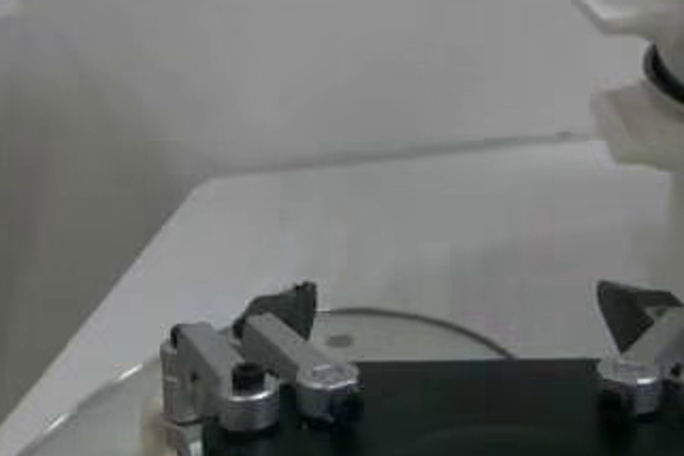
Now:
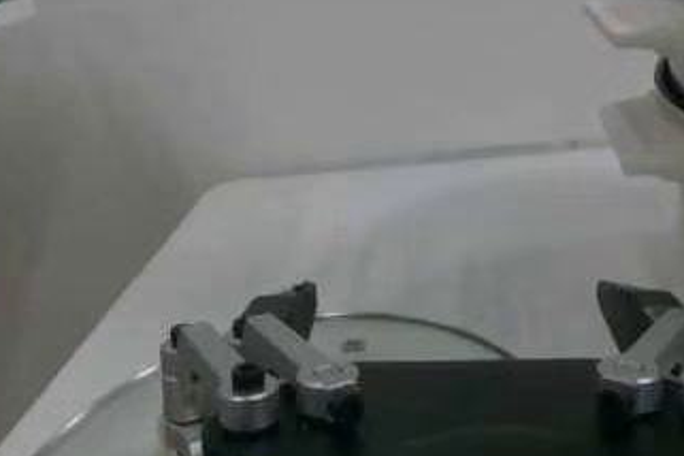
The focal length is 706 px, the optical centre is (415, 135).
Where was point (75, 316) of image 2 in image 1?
[65, 315]
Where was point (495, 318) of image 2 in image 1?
[486, 311]
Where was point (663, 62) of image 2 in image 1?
[652, 49]
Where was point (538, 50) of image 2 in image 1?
[528, 41]
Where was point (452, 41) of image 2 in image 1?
[442, 33]
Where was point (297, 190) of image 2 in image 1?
[286, 185]
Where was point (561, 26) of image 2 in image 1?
[551, 17]
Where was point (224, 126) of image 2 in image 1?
[213, 122]
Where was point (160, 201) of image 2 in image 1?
[149, 198]
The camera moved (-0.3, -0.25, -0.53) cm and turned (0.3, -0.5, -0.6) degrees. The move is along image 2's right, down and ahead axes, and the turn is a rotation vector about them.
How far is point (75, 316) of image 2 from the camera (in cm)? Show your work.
Same point in image 1: (65, 315)
Lens distortion: small
Without the rotation = (65, 315) rotated by (-0.3, 0.5, 0.6) degrees = (70, 315)
Parallax in x = 70 - 75 = -5 px, too small to triangulate
Depth ≈ 80.7 cm
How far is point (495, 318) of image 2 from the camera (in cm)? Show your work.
Same point in image 1: (486, 311)
Lens distortion: small
Without the rotation = (486, 311) rotated by (-0.3, 0.5, 0.6) degrees = (490, 316)
Parallax in x = 490 - 495 = -5 px, too small to triangulate
Depth ≈ 43.5 cm
